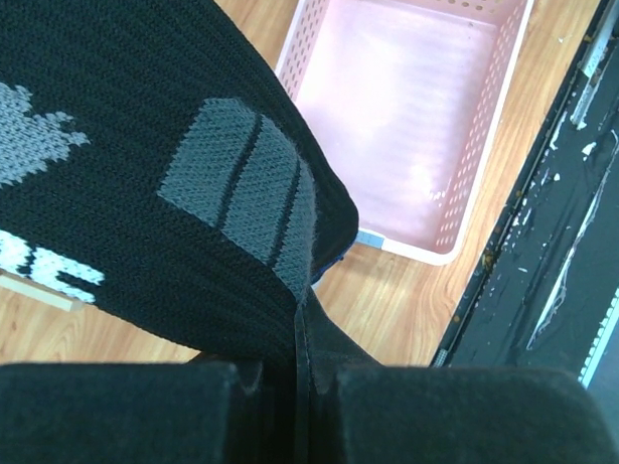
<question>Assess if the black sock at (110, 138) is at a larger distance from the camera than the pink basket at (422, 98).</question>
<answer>no</answer>
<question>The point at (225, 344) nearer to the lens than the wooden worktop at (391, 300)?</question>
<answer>yes</answer>
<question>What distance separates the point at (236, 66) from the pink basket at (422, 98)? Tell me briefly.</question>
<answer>Just about 42.8 centimetres.</answer>
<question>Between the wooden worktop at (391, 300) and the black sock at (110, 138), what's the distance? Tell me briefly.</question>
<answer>Roughly 41.8 centimetres in a straight line.</answer>
